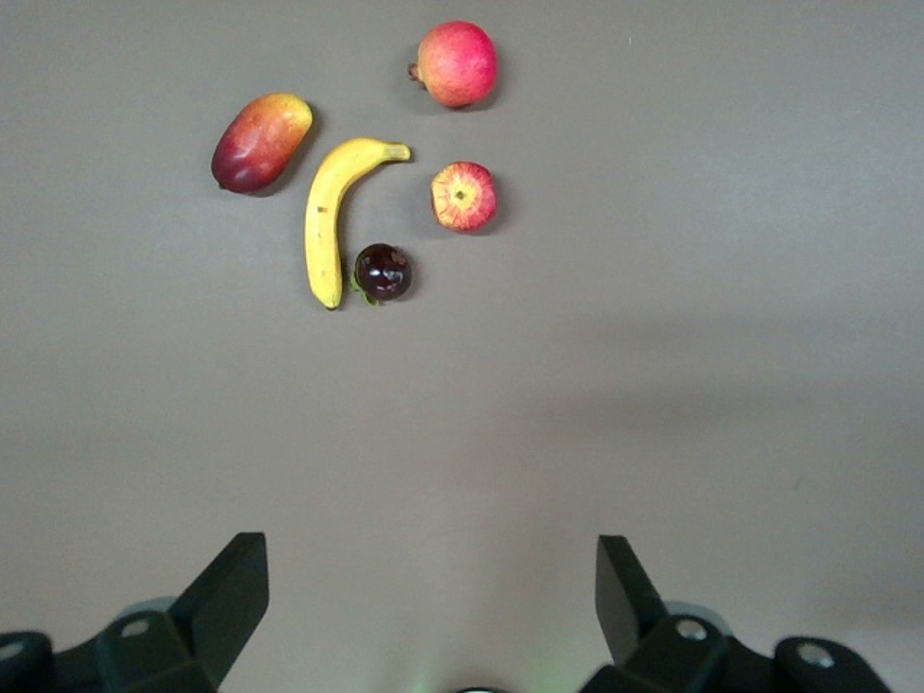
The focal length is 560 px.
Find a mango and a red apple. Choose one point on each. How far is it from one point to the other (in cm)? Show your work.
Mango: pixel (254, 150), depth: about 55.8 cm
Red apple: pixel (464, 195), depth: about 54.7 cm
Gap across the image: about 21.6 cm
Depth gap = 55.8 - 54.7 = 1.1 cm
Distance = sqrt(gap across the image^2 + depth gap^2) = sqrt(21.6^2 + 1.1^2) = 21.6 cm
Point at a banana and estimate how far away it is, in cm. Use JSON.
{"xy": [351, 159], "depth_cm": 57.7}
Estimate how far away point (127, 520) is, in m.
0.686
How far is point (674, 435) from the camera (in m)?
0.643
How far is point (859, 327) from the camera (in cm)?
61.5
